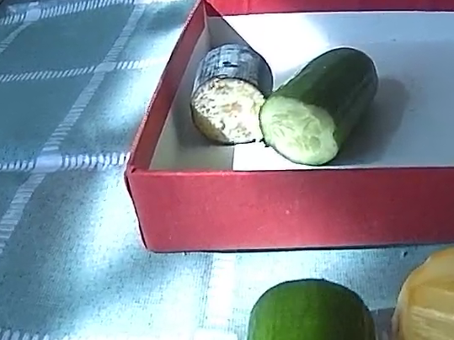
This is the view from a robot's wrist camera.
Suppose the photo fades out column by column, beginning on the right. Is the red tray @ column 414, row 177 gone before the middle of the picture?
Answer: yes
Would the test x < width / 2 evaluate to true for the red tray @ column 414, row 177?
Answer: no
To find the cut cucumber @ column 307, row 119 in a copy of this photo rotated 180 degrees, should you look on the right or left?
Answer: left
